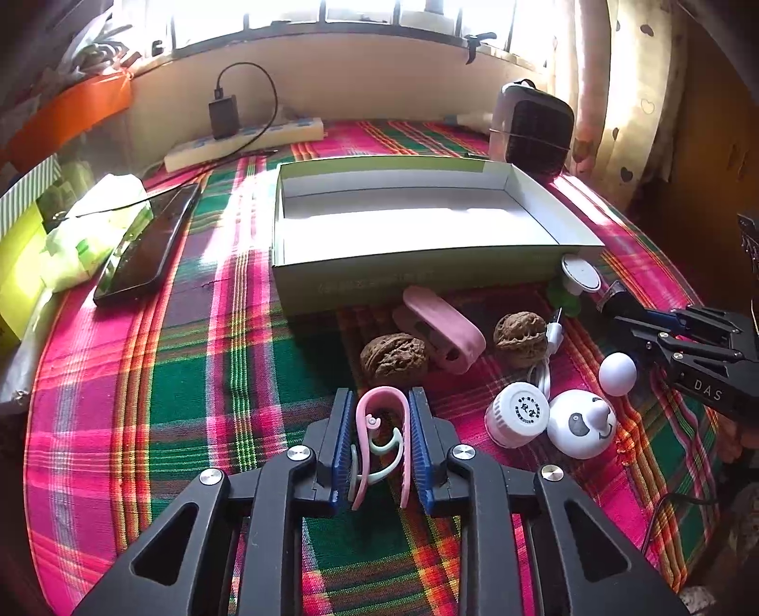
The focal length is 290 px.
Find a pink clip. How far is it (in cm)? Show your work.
Position in the image: (454, 343)
Opposite edges: (403, 300), (474, 360)
Size in pixels = √((474 − 403)² + (360 − 300)²) = 93 px
True size ≈ 4.4 cm
Depth = focal length × true size / size in pixels = 290 × 4.4 / 93 = 13.7 cm
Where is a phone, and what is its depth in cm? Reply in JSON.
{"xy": [135, 268], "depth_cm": 17.4}
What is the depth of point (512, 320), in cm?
13.7
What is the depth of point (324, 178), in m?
0.235
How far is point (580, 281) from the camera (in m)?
0.153
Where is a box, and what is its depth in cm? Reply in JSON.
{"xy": [362, 227], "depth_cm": 21.4}
